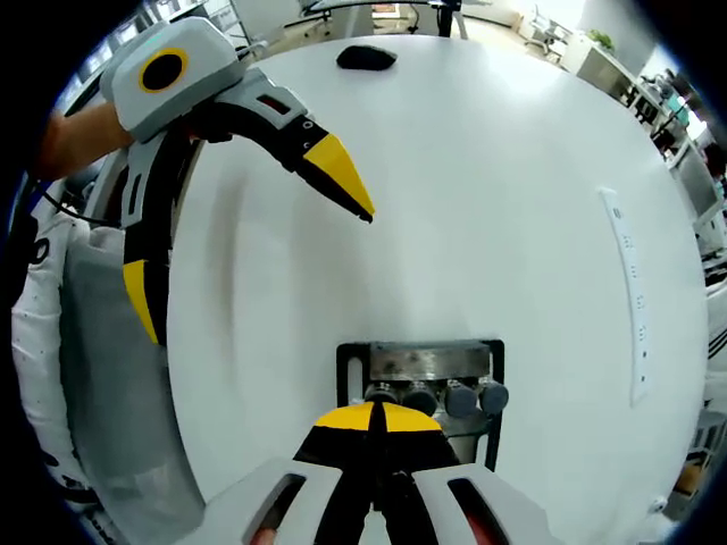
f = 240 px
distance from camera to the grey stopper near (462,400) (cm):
11.9
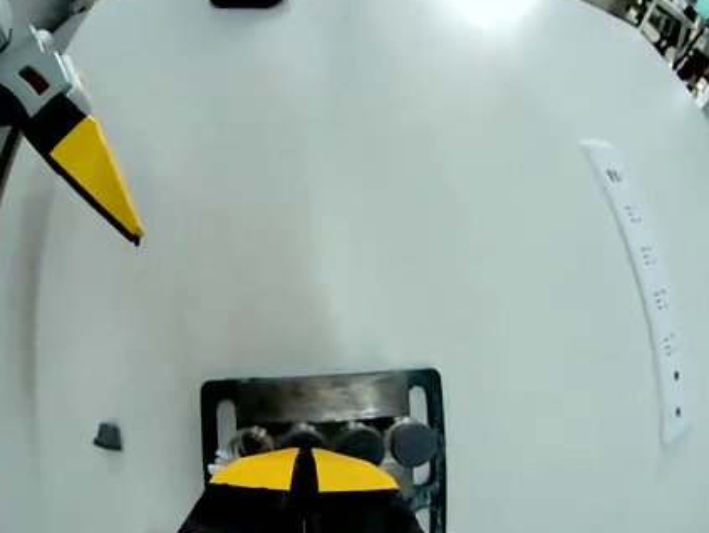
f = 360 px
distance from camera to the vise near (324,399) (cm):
14.9
